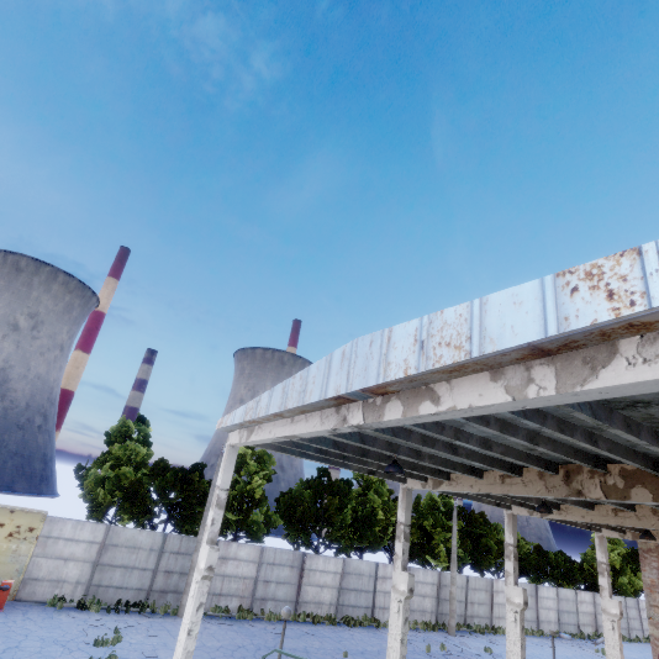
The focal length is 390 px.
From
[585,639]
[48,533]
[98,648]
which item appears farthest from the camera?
[585,639]

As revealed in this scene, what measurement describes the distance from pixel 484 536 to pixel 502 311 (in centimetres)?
4230

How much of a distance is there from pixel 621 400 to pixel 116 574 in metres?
23.5

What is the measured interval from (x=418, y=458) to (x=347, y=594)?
2059 centimetres

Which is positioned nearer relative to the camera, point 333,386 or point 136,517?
point 333,386

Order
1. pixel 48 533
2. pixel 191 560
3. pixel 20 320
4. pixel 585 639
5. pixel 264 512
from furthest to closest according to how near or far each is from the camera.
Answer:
pixel 20 320
pixel 585 639
pixel 264 512
pixel 191 560
pixel 48 533

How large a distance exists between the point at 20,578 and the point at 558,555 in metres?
50.2

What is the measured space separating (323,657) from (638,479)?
16.8 metres

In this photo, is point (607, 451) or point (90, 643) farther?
point (90, 643)

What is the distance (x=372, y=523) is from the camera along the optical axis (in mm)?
28732

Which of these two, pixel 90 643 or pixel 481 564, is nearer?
pixel 90 643

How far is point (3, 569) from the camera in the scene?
1706cm

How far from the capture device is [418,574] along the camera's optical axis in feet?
96.0

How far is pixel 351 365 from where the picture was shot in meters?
6.48

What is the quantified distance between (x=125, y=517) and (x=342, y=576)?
1528 cm

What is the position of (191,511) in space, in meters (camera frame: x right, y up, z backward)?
(-8.58, -11.38, -23.48)

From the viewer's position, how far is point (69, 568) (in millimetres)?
18374

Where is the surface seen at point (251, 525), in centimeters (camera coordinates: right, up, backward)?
(-555, -1383, -2677)

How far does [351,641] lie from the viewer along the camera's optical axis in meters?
21.4

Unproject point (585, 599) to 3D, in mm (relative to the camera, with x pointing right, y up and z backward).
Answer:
(24704, -26312, -38597)

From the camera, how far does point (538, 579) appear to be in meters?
43.8

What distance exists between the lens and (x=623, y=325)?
340 centimetres

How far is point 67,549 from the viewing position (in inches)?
730
